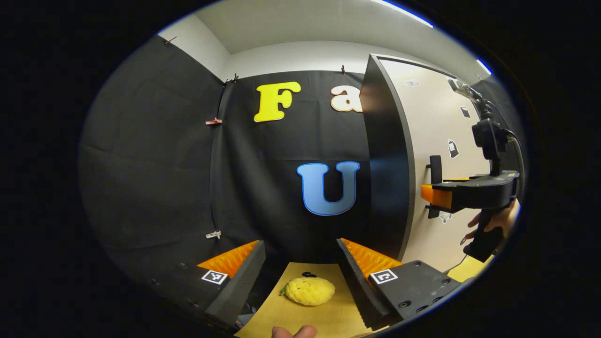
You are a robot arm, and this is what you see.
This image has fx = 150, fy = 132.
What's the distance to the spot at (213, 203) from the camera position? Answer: 737 millimetres
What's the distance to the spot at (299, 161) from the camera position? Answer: 781 millimetres
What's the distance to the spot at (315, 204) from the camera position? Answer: 759 millimetres
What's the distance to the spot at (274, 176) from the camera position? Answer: 785 millimetres
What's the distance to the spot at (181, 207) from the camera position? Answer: 519 millimetres
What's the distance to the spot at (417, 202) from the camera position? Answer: 249 millimetres
